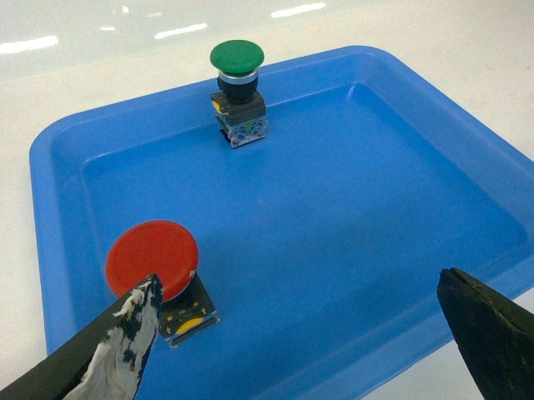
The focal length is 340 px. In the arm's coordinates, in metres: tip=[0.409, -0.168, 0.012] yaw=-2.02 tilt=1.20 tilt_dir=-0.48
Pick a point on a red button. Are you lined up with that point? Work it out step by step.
Red button: at (152, 259)
Going straight down, the gripper lands at: (278, 365)
Gap right in the picture ≈ -0.056 m
Gap up in the picture ≈ 0.025 m
Picture right, in the arm's axes = (cos(yaw), sin(yaw)) = (cos(-2.02), sin(-2.02)) = (-0.434, -0.901)
Picture up, in the arm's axes = (-sin(yaw), cos(yaw)) = (0.901, -0.434)
Move = gap right × picture right + gap up × picture up = -0.056 × (-0.434, -0.901) + 0.025 × (0.901, -0.434) = (0.047, 0.040) m
New position = tip + move = (0.409, -0.168) + (0.047, 0.040) = (0.456, -0.128) m
Length of the move = √(0.047² + 0.040²) = 0.062 m
Lined up (within 0.02 m)? 0.062 ≥ 0.02, so no
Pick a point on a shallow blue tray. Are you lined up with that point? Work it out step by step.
Shallow blue tray: at (68, 217)
Going straight down, the gripper lands at: (278, 365)
Gap right in the picture ≈ -0.131 m
Gap up in the picture ≈ 0.083 m
Picture right, in the arm's axes = (cos(yaw), sin(yaw)) = (cos(-2.02), sin(-2.02)) = (-0.434, -0.901)
Picture up, in the arm's axes = (-sin(yaw), cos(yaw)) = (0.901, -0.434)
Move = gap right × picture right + gap up × picture up = -0.131 × (-0.434, -0.901) + 0.083 × (0.901, -0.434) = (0.132, 0.082) m
New position = tip + move = (0.409, -0.168) + (0.132, 0.082) = (0.541, -0.086) m
Length of the move = √(0.132² + 0.082²) = 0.155 m
Lined up (within 0.02 m)? 0.155 ≥ 0.02, so no
